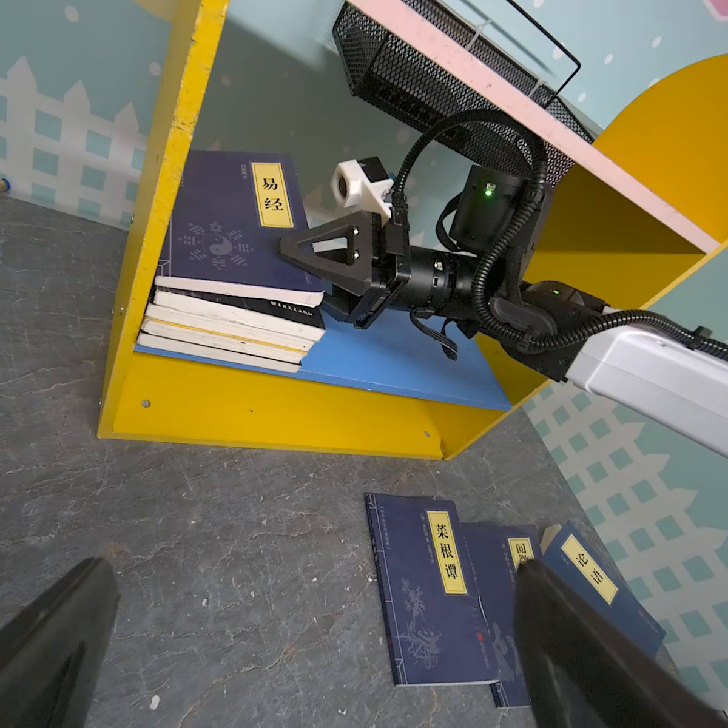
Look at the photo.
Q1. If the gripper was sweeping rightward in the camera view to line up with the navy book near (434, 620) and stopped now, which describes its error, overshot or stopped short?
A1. stopped short

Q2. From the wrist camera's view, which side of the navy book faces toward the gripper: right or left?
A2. left

